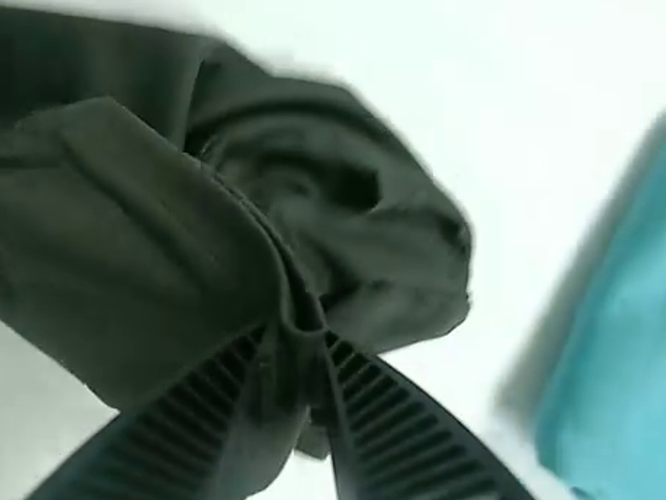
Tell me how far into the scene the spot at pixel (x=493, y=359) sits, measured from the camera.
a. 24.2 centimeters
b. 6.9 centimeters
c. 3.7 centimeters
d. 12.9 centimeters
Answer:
a
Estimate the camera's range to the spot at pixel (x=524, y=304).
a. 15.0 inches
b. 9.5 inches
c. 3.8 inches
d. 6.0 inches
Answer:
b
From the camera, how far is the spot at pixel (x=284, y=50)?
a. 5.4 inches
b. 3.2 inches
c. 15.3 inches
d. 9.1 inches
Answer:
d
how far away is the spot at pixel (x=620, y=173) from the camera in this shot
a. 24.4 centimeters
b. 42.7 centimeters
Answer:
a
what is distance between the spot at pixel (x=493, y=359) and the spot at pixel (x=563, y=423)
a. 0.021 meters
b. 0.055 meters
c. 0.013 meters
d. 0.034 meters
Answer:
d
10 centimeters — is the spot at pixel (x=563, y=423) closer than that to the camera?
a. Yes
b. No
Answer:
b
